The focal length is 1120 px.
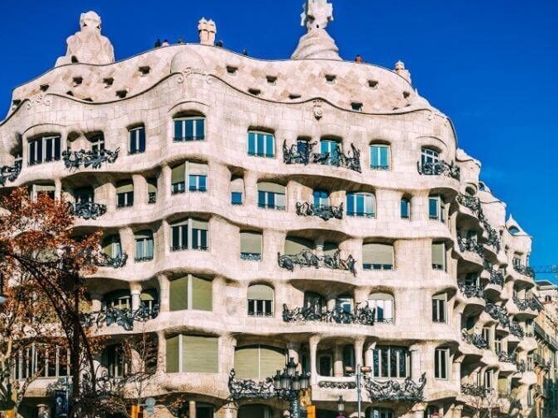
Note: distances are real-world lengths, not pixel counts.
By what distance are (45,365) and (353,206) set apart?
1938 cm

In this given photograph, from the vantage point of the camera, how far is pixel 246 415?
6026 centimetres

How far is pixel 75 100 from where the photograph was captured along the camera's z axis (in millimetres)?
62384

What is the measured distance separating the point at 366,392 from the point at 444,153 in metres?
15.2

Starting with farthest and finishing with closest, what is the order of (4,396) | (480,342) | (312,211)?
1. (480,342)
2. (312,211)
3. (4,396)

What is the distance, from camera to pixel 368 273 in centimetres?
6288

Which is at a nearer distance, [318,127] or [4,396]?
[4,396]

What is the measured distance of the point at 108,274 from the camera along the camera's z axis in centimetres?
5932

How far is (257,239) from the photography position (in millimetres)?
60742

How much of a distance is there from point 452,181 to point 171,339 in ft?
62.5

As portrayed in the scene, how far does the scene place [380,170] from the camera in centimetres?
6356

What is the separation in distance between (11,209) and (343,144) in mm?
19398

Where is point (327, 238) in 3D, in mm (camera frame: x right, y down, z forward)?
(2729, 1642, 62496)

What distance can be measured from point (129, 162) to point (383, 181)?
1422 cm

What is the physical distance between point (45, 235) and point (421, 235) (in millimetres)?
22661

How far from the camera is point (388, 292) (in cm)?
6305

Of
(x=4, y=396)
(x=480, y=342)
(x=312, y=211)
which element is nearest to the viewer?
(x=4, y=396)

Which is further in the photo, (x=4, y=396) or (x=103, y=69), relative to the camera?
(x=103, y=69)

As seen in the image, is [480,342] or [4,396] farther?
[480,342]

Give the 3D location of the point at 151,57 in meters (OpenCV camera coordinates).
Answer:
(-7.40, -8.83, 65.39)

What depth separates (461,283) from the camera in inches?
2772

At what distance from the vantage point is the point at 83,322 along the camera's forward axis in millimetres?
55624

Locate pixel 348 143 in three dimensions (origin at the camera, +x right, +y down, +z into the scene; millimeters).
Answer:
(3937, -3728, 63251)
